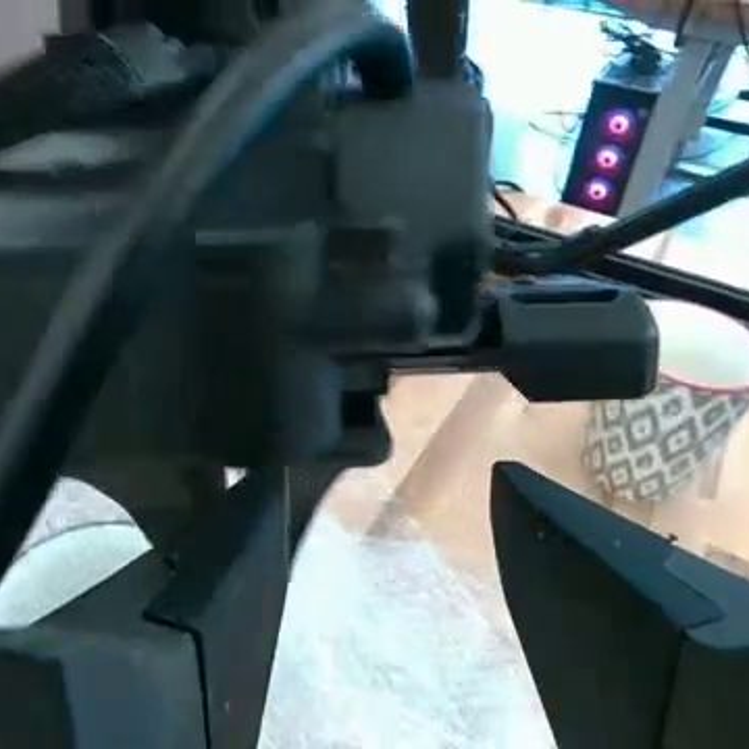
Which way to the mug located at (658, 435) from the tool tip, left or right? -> right
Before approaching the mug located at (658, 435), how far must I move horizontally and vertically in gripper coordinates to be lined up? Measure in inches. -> right: 6.8 in, down: 4.1 in
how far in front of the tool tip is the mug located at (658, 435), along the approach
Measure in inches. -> 9.8 in
